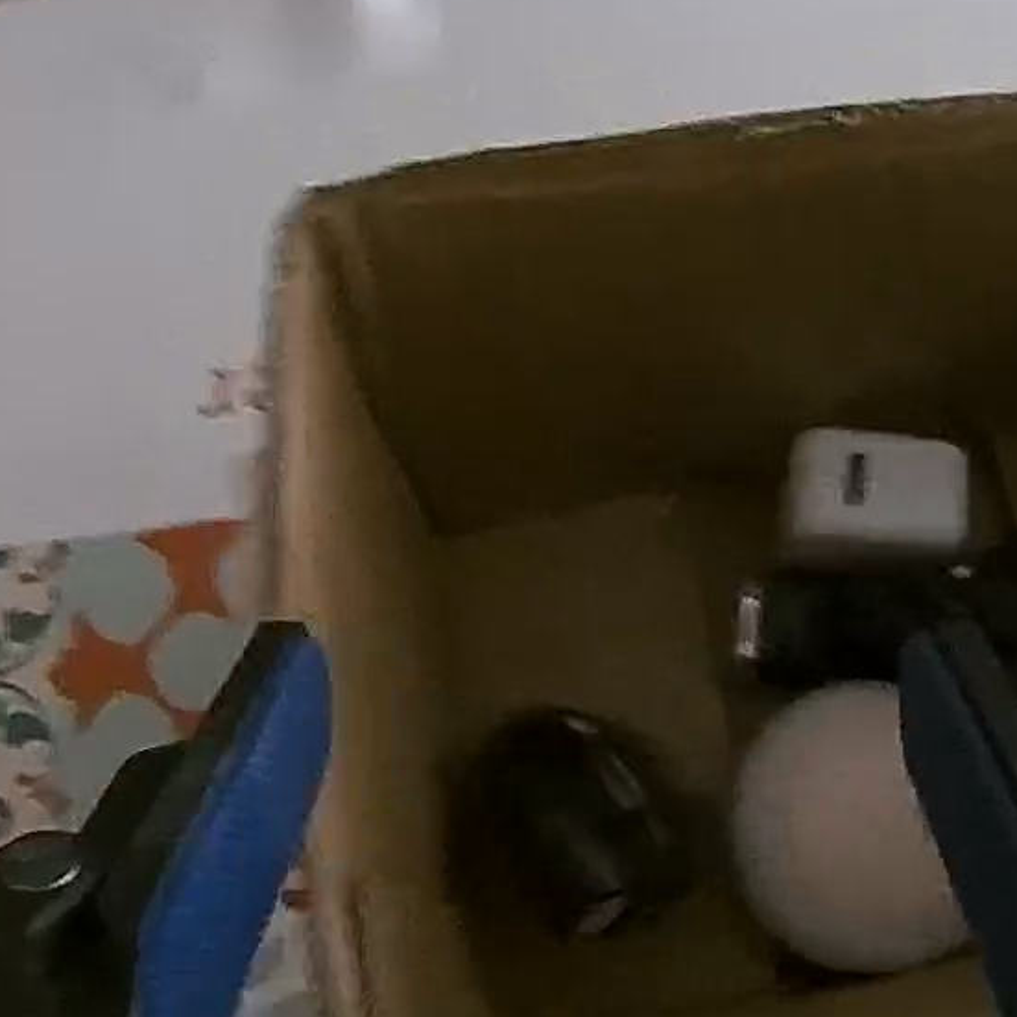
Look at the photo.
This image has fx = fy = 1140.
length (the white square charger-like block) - 4.6 centimeters
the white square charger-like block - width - 3.0 centimeters
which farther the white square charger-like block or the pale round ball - the white square charger-like block
